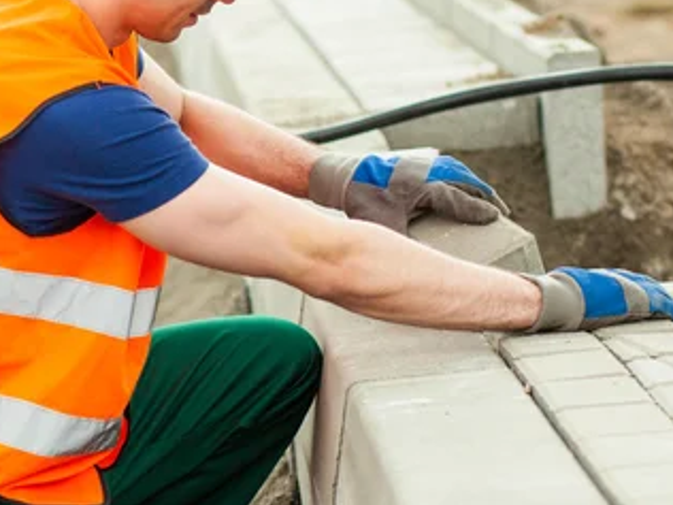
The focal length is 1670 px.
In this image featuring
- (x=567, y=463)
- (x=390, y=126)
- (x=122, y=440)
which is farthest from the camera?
(x=390, y=126)

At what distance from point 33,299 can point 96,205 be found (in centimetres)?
24

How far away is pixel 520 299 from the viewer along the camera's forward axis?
10.7 feet

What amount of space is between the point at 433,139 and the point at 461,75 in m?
0.54

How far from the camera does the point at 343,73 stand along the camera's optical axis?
230 inches

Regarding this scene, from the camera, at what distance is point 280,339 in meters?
3.50

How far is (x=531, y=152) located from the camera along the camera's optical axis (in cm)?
543

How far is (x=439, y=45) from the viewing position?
632 centimetres

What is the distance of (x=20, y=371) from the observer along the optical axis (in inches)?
116

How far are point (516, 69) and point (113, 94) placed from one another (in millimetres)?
2941

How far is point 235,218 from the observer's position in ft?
9.38

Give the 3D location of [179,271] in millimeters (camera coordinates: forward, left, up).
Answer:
(6006, 562, -69)

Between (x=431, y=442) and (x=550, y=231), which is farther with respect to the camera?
(x=550, y=231)

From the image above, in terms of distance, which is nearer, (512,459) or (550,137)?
(512,459)

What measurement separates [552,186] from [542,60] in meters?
0.40

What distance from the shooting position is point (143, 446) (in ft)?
11.3

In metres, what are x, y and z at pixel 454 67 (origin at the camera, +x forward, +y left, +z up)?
(5.88, -0.41, 0.65)

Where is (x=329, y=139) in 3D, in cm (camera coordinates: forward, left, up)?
(461, 2, 31)

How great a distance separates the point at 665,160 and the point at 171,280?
180 centimetres

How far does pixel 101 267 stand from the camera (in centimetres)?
299

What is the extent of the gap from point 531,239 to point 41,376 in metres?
1.23

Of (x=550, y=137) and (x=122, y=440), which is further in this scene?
(x=550, y=137)

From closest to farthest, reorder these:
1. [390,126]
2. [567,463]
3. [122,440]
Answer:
[567,463] → [122,440] → [390,126]
